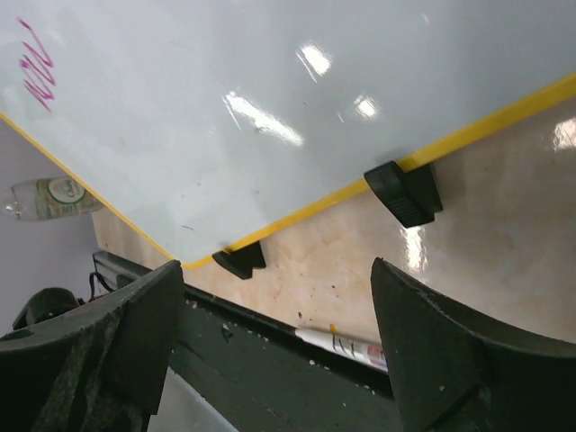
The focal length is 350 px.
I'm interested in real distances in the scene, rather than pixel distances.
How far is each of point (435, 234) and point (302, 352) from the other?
5.41 inches

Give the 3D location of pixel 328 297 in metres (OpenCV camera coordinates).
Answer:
(0.025, 0.049, 0.219)

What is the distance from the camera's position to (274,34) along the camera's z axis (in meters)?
0.119

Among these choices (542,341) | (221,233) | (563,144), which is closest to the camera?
(542,341)

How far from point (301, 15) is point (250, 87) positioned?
1.48 inches

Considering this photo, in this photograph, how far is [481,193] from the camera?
0.139 m

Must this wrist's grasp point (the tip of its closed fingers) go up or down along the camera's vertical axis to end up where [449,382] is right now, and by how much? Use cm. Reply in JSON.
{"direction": "down", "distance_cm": 1.8}

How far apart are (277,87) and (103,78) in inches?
4.14

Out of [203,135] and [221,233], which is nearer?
[203,135]

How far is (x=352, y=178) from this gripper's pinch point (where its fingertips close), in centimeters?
4.9

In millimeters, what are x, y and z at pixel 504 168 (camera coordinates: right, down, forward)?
(81, -19, 131)

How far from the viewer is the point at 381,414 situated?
19.6 centimetres

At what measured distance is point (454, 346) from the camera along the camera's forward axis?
7.9 centimetres

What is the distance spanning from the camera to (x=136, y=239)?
508 mm

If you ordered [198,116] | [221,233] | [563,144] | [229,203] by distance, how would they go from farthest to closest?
[221,233] > [229,203] > [198,116] > [563,144]

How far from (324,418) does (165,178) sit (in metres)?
0.193

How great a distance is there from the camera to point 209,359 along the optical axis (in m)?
0.369

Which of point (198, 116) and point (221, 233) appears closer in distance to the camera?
point (198, 116)

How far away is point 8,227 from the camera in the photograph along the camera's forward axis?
659 mm

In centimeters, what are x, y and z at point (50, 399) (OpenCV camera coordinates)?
(-4.4, 3.3, 6.5)

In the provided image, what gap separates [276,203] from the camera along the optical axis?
0.619 ft

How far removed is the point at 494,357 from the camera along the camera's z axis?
0.064m

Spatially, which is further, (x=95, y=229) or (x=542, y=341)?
(x=95, y=229)

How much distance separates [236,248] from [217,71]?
0.134 m

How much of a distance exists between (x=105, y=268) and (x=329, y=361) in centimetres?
59.5

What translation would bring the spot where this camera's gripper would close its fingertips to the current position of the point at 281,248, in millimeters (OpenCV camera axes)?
(-1, 1, 98)

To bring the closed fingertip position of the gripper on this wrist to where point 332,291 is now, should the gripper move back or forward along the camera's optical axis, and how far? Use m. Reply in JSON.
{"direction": "forward", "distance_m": 0.066}
